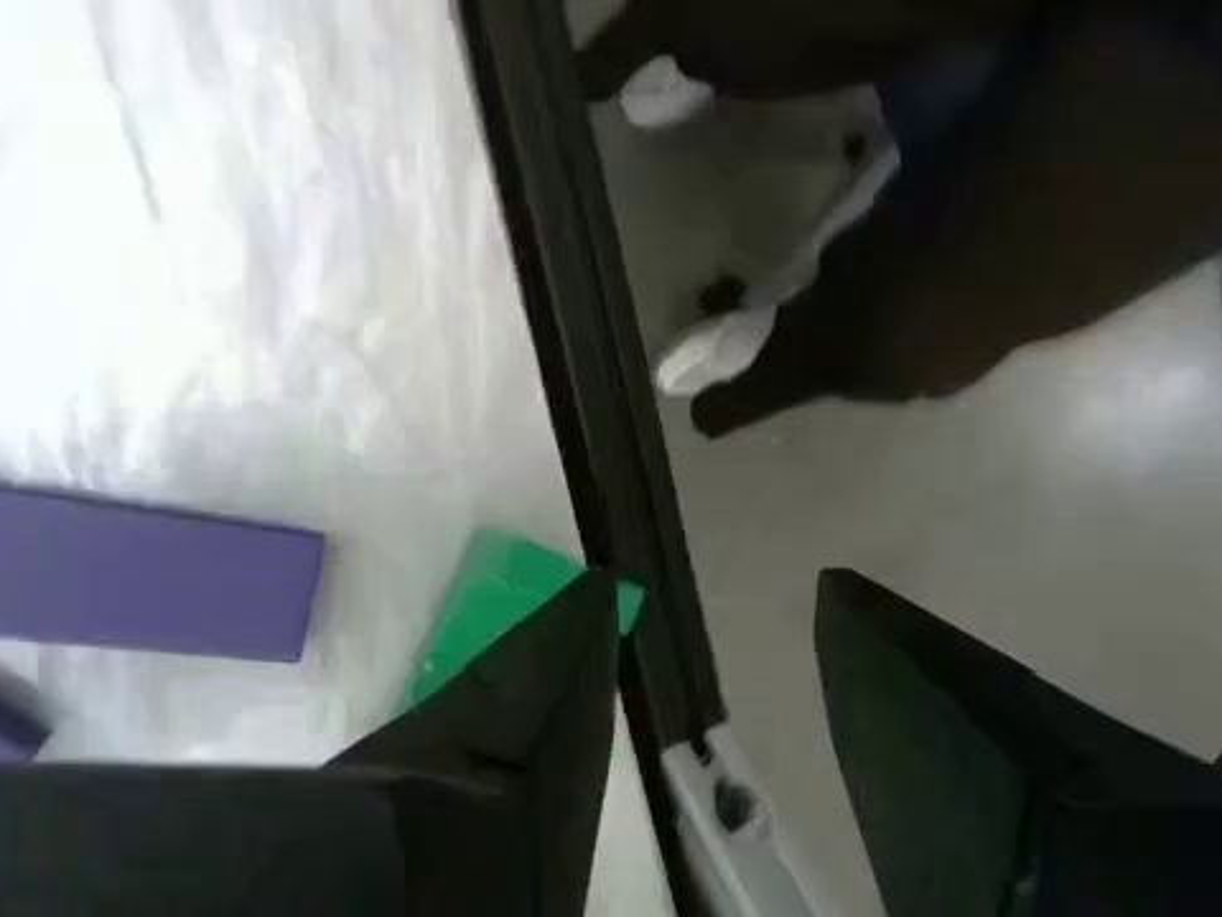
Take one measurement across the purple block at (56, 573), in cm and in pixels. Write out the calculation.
Physical size ≈ 2.5 cm
Edge pixels: (51, 639), (63, 495)
Size in pixels = √((63 − 51)² + (639 − 495)²) = 144 px
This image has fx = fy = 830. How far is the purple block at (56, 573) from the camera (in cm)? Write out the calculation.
Distance = focal length × physical size ÷ size in pixels = 830 × 2.5 ÷ 144 = 14.4 cm
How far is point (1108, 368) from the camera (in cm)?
126.9
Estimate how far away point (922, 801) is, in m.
0.073
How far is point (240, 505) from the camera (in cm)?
16.4
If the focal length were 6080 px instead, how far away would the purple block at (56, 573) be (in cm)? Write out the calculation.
Distance = focal length × physical size ÷ size in pixels = 6080 × 2.5 ÷ 144 = 105.6 cm
